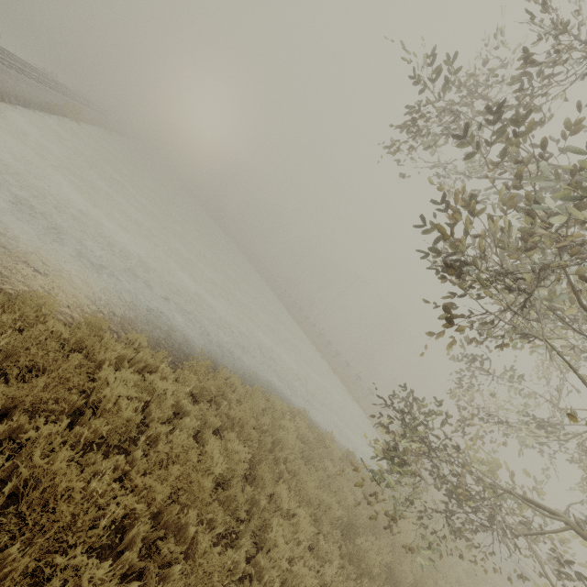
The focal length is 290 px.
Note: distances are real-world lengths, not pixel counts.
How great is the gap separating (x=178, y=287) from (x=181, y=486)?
948 cm

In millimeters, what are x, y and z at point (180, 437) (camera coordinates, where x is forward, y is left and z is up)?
(4965, 1916, -2444)

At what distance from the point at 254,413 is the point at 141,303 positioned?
450cm

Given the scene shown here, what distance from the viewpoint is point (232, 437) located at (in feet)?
19.0

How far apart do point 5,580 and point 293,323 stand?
30.7 meters

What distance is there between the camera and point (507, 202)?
338 centimetres

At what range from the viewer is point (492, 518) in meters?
6.32

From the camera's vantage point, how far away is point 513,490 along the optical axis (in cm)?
597

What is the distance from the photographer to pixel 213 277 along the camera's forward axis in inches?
787

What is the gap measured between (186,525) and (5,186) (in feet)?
31.2

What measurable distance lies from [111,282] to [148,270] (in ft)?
10.8

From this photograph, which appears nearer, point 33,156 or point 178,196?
point 33,156

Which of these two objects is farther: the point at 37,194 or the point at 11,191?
the point at 37,194

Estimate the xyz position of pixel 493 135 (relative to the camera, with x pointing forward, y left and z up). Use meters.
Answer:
(3.79, -2.59, 2.04)

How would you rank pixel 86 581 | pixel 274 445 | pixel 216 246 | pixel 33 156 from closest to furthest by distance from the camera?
pixel 86 581
pixel 274 445
pixel 33 156
pixel 216 246

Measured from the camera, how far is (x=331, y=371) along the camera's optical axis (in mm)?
26484

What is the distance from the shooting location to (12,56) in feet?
60.9

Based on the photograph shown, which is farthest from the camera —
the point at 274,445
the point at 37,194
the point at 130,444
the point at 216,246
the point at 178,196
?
the point at 178,196

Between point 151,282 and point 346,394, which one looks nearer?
point 151,282

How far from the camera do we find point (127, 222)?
14.6 metres
